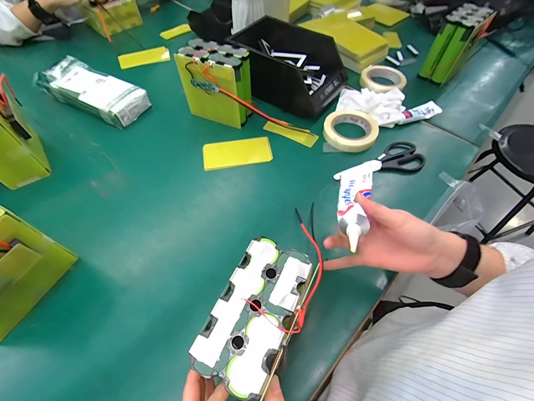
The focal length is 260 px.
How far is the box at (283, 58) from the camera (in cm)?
62.9
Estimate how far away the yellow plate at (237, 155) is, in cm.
54.8
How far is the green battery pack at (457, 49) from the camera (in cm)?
66.7
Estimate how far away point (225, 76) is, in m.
0.530
